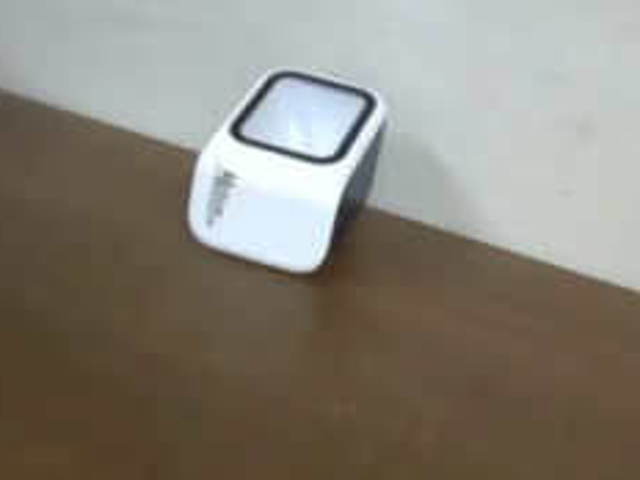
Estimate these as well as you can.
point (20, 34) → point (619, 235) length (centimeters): 49
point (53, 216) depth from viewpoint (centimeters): 58
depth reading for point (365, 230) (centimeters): 63
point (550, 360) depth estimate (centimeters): 50
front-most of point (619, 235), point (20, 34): point (619, 235)
